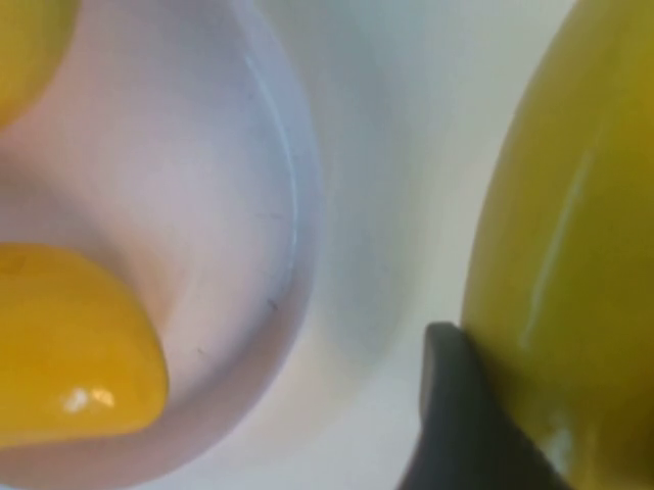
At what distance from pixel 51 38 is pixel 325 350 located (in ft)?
0.41

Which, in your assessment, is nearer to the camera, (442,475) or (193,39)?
(442,475)

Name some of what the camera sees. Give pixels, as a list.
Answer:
- banana (572, 235)

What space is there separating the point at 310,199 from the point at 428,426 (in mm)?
125

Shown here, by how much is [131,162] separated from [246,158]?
0.132ft

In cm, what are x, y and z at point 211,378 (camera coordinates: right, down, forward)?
(-4.0, 4.2, 21.8)

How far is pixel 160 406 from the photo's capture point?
0.19m

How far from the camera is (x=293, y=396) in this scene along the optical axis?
0.22 metres

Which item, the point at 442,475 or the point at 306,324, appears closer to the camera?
the point at 442,475

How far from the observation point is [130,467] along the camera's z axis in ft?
0.73

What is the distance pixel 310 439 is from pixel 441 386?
0.447 ft

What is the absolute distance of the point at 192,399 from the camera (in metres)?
0.22

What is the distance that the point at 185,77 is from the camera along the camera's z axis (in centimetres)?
20.3

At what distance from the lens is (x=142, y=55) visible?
8.00 inches

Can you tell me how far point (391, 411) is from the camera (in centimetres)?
21.2

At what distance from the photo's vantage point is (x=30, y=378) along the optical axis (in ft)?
0.57

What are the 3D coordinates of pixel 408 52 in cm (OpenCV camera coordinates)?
(2.6, -6.4, 19.5)

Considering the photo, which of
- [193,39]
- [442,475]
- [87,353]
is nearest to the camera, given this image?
[442,475]
